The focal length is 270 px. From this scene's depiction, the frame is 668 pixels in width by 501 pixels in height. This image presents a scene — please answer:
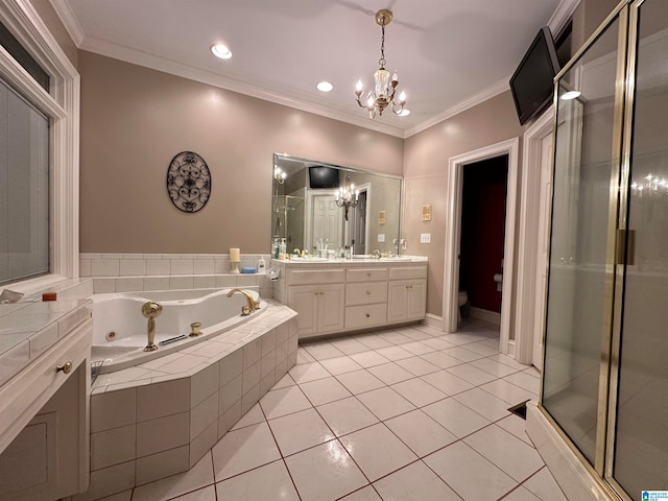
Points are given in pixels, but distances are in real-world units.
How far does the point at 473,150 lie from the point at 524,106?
74cm

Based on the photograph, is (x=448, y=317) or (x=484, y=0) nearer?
(x=484, y=0)

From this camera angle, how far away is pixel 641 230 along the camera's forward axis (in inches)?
40.1

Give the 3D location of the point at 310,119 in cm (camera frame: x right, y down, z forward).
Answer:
(-28, -157, 323)

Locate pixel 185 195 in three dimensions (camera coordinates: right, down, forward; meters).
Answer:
(-1.46, -0.54, 2.65)

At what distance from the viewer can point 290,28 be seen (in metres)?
2.11

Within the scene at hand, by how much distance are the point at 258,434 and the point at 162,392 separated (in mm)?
589

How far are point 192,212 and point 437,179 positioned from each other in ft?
9.40

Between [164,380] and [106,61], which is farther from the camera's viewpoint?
[106,61]

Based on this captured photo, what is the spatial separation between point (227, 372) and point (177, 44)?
2.69m

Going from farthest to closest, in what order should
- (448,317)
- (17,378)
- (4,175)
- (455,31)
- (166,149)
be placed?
(448,317)
(166,149)
(455,31)
(4,175)
(17,378)

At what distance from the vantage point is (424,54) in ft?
7.70

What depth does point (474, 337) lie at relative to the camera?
3.17 m

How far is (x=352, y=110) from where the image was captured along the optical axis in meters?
3.35

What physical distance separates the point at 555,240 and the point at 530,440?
1133 mm

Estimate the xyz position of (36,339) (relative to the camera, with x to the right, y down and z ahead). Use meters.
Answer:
(-0.70, 0.21, 0.63)

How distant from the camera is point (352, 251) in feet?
11.8

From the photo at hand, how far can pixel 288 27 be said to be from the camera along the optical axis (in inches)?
82.7

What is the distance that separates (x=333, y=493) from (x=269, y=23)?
2954 millimetres

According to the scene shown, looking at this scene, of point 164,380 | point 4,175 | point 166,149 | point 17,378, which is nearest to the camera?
point 17,378

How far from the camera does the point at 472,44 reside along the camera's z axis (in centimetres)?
222

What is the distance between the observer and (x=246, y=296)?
2.16m

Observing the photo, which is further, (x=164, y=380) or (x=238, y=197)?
(x=238, y=197)
